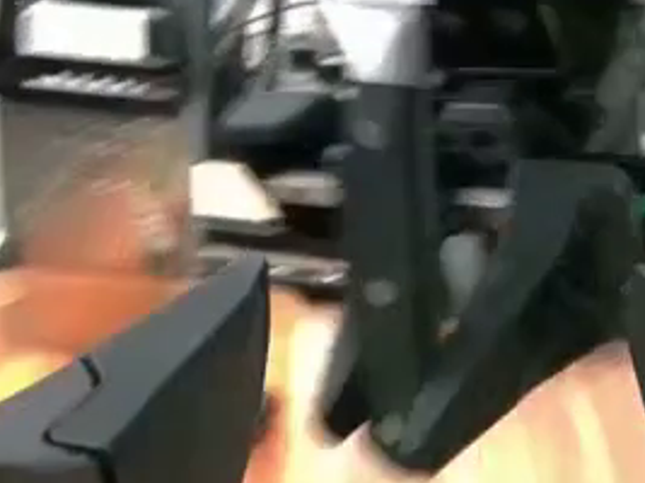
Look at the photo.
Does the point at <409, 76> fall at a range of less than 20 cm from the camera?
Yes.
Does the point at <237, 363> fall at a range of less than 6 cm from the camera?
No.
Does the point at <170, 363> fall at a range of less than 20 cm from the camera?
Yes.
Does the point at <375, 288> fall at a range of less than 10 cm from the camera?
No.
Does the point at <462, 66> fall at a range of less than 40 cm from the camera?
Yes.
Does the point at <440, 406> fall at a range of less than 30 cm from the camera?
Yes.
